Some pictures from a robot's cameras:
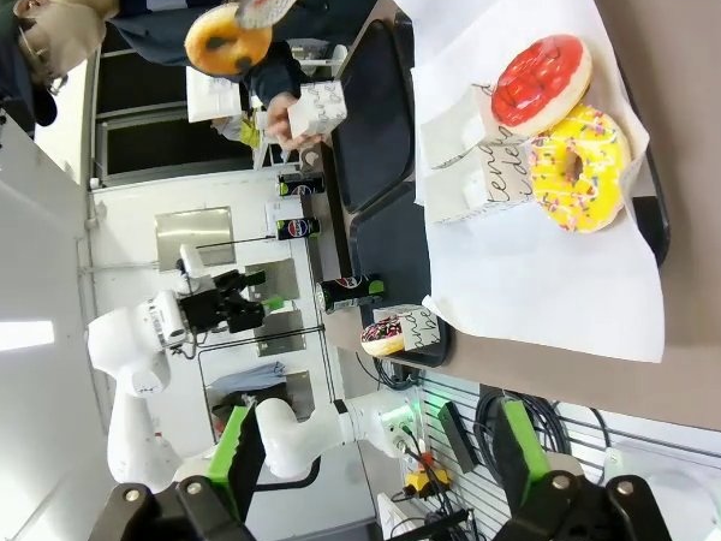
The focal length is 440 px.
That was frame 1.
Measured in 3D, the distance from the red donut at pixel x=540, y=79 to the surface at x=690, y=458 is 16.1 inches.
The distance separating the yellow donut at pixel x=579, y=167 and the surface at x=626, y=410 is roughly 7.8 inches.
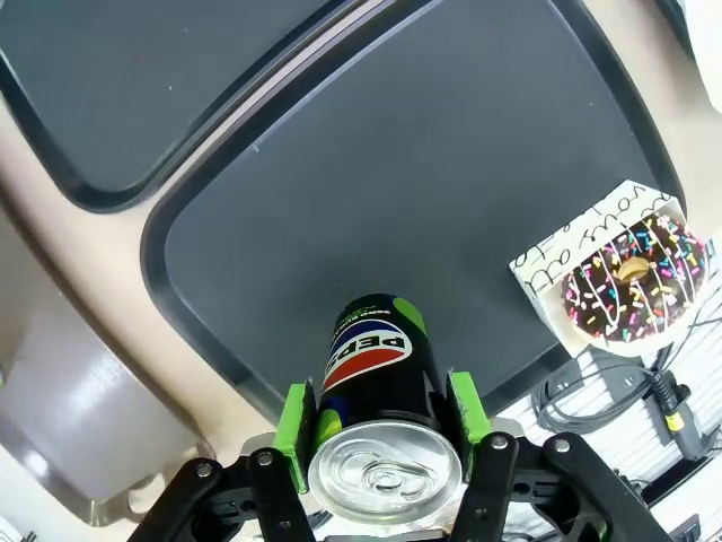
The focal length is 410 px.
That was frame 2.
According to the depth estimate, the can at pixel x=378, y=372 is 5.4 inches from the camera.
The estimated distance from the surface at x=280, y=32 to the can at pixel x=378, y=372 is 7.8 inches.
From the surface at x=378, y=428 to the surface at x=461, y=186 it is 6.8 inches.
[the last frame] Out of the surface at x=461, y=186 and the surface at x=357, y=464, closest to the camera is the surface at x=357, y=464.
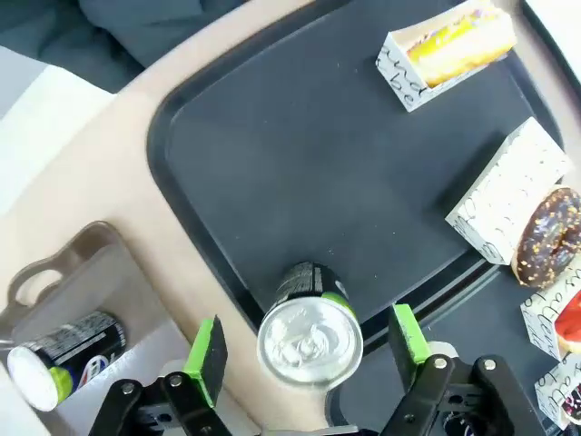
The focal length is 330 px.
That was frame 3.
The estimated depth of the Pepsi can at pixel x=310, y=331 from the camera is 5.9 inches.
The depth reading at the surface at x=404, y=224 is 10.2 inches.
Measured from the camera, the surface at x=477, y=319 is 10.3 inches away.
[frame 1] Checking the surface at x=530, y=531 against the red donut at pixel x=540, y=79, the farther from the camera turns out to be the red donut at pixel x=540, y=79.
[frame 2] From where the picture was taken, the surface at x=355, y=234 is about 9.9 inches away.
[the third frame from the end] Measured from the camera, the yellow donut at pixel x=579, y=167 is 11.1 inches away.
